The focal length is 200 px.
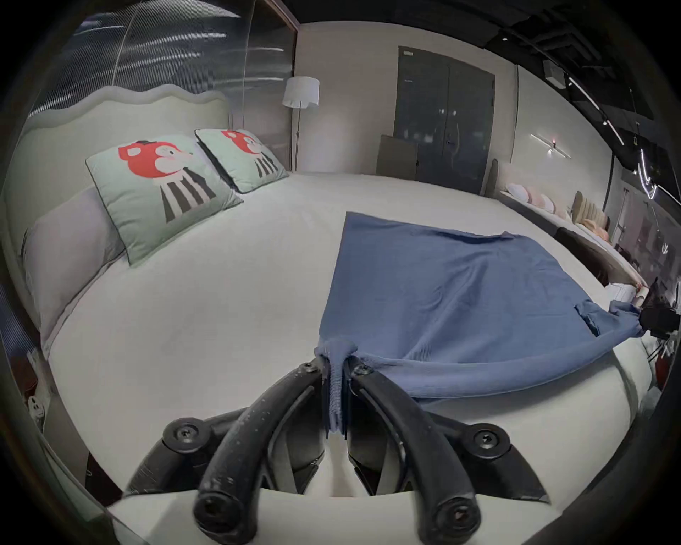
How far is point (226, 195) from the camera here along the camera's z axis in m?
0.53

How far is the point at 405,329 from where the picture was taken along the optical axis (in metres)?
0.20

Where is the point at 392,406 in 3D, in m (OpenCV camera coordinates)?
(0.019, 0.049, 0.062)

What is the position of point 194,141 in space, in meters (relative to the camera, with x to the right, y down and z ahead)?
(-0.651, -0.581, 0.609)

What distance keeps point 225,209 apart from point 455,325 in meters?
0.64

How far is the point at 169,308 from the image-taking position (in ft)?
0.71

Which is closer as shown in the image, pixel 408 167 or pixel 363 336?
pixel 363 336

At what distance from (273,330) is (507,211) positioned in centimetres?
129.5

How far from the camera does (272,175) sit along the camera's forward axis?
873 millimetres

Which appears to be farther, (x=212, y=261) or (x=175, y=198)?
(x=175, y=198)

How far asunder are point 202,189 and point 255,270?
1.186 feet

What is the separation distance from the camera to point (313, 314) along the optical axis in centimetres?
23.4

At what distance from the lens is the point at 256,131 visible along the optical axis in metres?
1.52

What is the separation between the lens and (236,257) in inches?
12.96

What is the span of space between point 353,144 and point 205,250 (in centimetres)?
258.2

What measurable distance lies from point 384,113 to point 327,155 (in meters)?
0.96

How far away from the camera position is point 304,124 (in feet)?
7.13

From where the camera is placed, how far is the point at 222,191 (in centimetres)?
50.6

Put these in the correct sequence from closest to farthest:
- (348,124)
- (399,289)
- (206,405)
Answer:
(206,405) → (399,289) → (348,124)

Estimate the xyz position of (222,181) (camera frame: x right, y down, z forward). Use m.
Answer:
(-0.377, -0.286, 0.527)

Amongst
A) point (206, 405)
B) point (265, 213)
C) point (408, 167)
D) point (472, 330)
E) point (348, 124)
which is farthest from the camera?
point (348, 124)

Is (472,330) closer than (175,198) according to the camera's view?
Yes

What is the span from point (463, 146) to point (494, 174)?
0.60m
